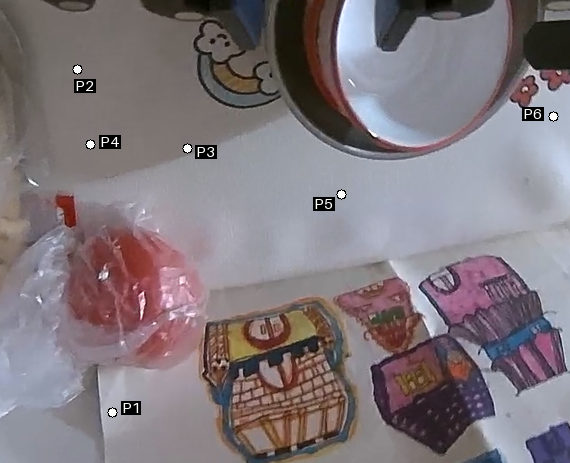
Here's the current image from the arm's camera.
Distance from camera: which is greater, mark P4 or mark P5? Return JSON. {"answer": "mark P5"}
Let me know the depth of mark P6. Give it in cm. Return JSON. {"answer_cm": 30.5}
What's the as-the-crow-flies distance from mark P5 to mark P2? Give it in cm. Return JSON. {"answer_cm": 16.0}
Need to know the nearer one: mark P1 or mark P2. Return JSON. {"answer": "mark P2"}
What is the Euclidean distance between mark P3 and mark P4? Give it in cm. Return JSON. {"answer_cm": 4.8}
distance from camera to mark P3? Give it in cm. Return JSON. {"answer_cm": 25.6}
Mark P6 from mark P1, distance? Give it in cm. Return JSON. {"answer_cm": 31.9}
